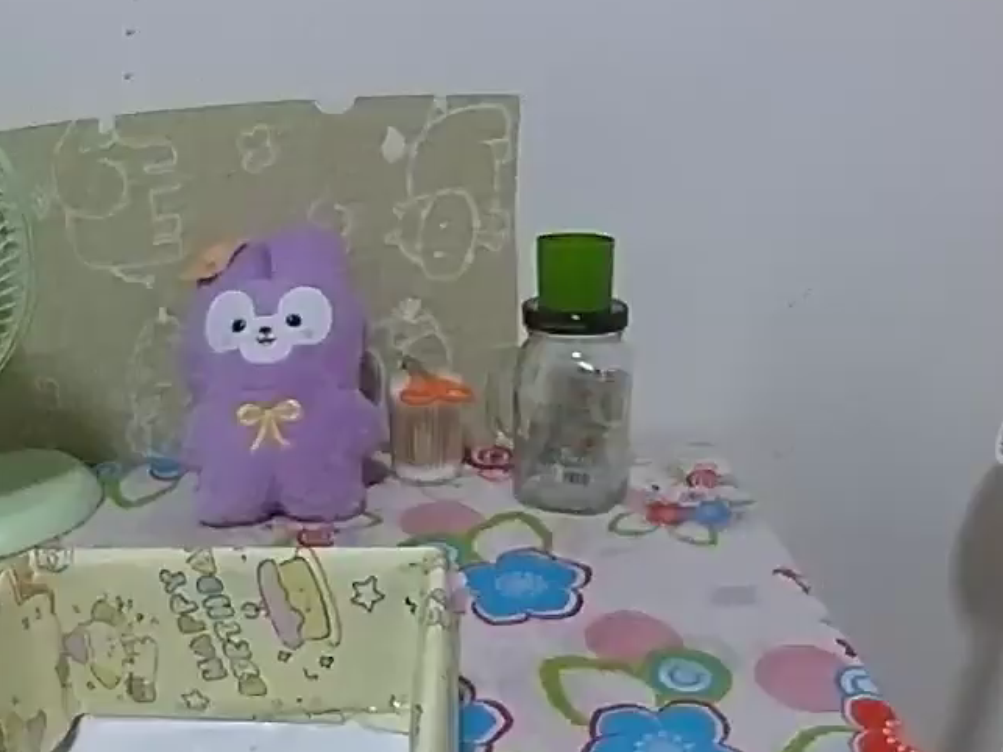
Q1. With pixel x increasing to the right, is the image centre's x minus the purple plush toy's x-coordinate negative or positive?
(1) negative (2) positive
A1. 2

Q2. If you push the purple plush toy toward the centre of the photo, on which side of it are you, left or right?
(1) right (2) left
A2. 2

